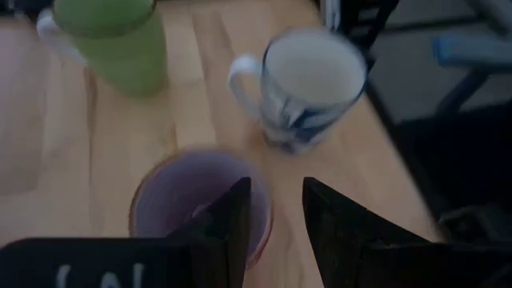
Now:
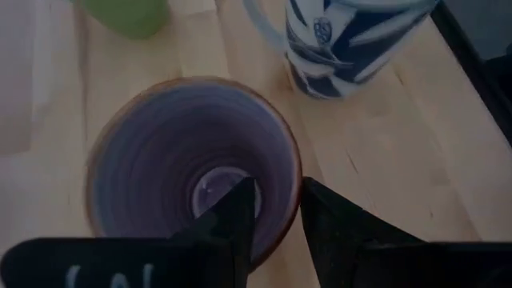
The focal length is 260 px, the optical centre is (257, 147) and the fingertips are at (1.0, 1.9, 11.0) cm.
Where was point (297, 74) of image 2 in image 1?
[267, 137]
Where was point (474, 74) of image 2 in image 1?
[390, 137]
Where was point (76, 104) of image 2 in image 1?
[83, 150]
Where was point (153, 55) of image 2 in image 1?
[151, 112]
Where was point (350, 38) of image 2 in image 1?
[301, 124]
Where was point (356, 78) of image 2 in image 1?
[308, 144]
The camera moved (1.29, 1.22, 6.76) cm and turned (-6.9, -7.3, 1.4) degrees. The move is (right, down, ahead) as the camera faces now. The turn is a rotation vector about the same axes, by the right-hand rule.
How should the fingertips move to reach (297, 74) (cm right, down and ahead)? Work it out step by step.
Same point in image 1: (267, 137)
Lens distortion: small
With the camera's turn undone = (267, 137) rotated by (6.9, 7.3, -1.4) degrees = (300, 104)
Disparity in y = 104 - 74 = 30 px
Pixels from centre = 104 - 147 = -43 px
Depth = (focal length * move down - pixels from centre * move ahead) / disparity = (260 * 1.22 - (-43) * 6.76) / 30 = (317.2 - (-290.68)) / 30 = 607.88 / 30 = 20.3 cm
Right of the camera = (x - centre x) * depth / focal length = (297 - 257) * 20.3 / 260 = 3.1 cm
Down from the camera = (y - centre y) * depth / focal length = (74 - 147) * 20.3 / 260 = -5.7 cm
From the fingertips = (right, down, depth) - fingertips = (3.1, -5.7, 20.3) - (1.0, 1.9, 11.0) = (2.1, -7.6, 9.3) cm
If I closed now, would that point be between the fingertips? no
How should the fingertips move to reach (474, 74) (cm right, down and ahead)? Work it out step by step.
Same point in image 1: (390, 137)
Lens distortion: small
With the camera's turn undone = (390, 137) rotated by (6.9, 7.3, -1.4) degrees = (436, 99)
Disparity in x = 436 - 474 = -38 px
Pixels from centre = 436 - 257 = 179 px
Depth = (focal length * move right - pixels from centre * move ahead) / disparity = (260 * 1.29 - 179 * 6.76) / (-38) = (335.4 - 1210.04) / (-38) = -874.64 / (-38) = 23.0 cm
Right of the camera ~ 19.5 cm
Down from the camera ~ -6.6 cm
From the fingertips = (right, down, depth) - fingertips = (19.5, -6.6, 23.0) - (1.0, 1.9, 11.0) = (18.5, -8.5, 12.0) cm
If I closed now, would that point be between the fingertips? no
